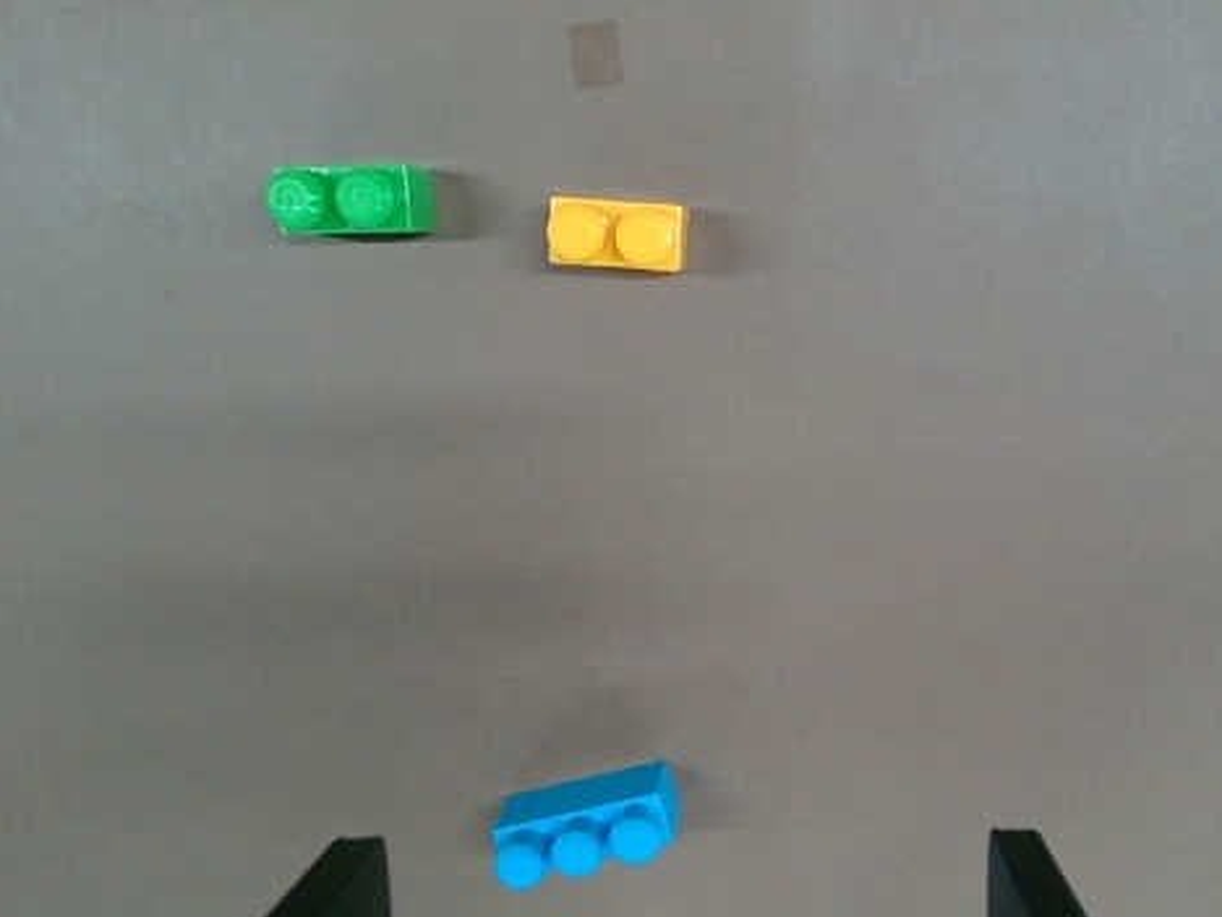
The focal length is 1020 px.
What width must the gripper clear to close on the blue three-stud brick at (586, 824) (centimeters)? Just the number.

5.2

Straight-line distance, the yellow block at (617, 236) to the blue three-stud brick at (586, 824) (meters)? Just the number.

0.312

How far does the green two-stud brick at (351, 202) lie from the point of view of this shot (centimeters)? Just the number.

45.5

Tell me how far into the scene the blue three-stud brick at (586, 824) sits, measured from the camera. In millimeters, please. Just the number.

548

